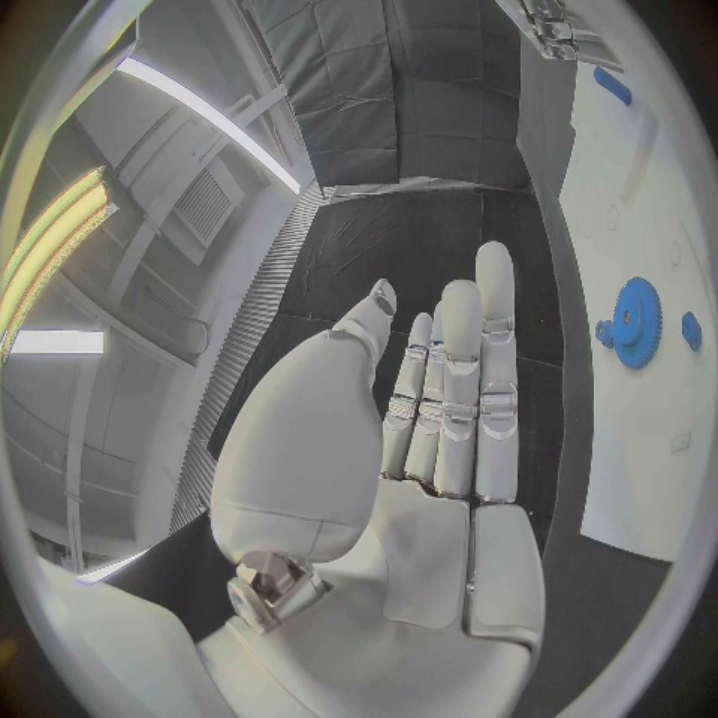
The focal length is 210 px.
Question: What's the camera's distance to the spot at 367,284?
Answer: about 897 mm

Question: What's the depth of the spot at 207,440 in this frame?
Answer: about 923 mm

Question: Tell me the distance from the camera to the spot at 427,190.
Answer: about 1020 mm

